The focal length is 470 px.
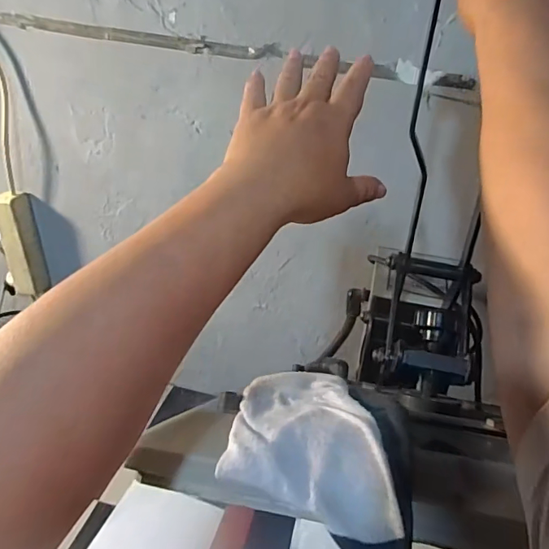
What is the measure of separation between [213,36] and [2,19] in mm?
363

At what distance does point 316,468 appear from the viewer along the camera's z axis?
26.6cm

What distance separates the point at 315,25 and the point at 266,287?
466 mm

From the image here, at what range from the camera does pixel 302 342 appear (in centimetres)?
94.9

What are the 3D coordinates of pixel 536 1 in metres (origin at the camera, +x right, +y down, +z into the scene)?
(0.163, -0.170, 0.268)

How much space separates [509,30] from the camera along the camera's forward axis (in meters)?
0.270

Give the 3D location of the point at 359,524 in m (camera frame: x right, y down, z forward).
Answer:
(0.046, 0.127, 0.250)

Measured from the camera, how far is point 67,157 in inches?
34.95

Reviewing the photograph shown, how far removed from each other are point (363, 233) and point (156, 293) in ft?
2.060

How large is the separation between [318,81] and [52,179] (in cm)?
75.2

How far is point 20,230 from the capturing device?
0.945m

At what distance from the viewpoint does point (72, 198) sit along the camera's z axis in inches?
36.44

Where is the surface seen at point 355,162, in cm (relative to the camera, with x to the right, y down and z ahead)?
(14.0, -19.1, 76.7)

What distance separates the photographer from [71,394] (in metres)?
0.194

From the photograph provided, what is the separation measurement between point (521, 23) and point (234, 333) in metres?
0.802

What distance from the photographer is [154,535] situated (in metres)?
0.723

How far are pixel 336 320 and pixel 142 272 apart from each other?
0.698m

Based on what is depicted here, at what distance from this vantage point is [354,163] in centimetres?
77.0
